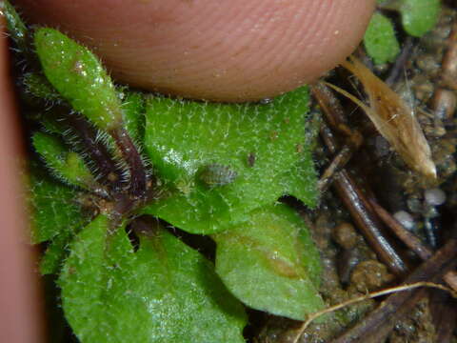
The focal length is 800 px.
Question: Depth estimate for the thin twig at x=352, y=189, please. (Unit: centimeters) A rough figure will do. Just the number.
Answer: 5

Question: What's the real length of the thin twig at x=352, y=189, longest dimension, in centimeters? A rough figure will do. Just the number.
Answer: 1

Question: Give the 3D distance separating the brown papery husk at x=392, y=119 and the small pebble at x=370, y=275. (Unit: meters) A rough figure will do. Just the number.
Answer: 0.01

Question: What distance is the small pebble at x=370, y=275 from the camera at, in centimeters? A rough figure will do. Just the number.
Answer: 4

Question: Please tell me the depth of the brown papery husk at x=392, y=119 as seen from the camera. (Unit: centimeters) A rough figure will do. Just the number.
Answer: 4

